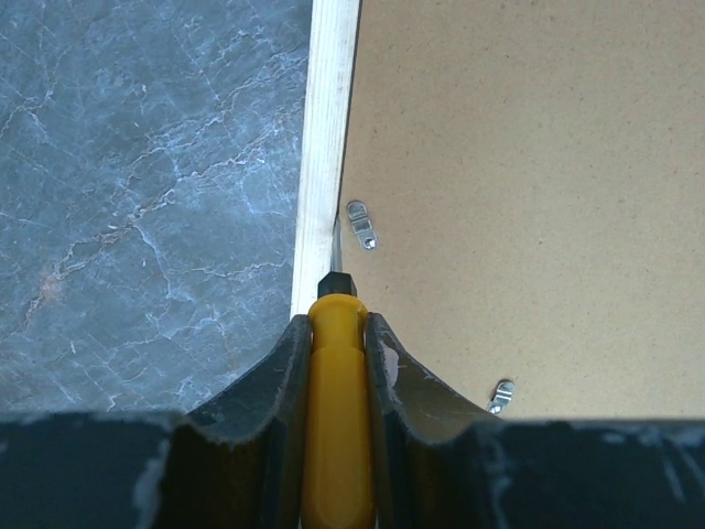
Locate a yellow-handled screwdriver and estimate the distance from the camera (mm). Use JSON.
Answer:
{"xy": [337, 375], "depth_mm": 96}

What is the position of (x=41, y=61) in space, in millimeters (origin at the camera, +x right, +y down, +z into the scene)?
(-128, -83, 192)

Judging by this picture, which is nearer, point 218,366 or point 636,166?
point 636,166

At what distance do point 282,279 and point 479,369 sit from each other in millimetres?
104

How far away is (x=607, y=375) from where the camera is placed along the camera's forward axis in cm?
22.7

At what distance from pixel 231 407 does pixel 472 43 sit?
15.3 centimetres

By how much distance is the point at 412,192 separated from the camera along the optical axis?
0.196 meters

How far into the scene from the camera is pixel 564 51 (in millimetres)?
172

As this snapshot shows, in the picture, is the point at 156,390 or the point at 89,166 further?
the point at 156,390

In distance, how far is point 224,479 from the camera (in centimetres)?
3.1

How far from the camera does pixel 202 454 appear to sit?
0.032 metres

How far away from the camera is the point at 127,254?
227 millimetres

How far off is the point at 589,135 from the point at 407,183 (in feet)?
0.235

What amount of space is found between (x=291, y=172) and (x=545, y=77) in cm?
10.6

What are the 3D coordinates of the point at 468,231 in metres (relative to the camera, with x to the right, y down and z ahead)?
(0.049, -0.014, 0.202)

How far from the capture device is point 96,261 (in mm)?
229

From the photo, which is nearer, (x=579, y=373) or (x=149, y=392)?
(x=579, y=373)

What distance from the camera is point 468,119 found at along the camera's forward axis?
7.21 inches
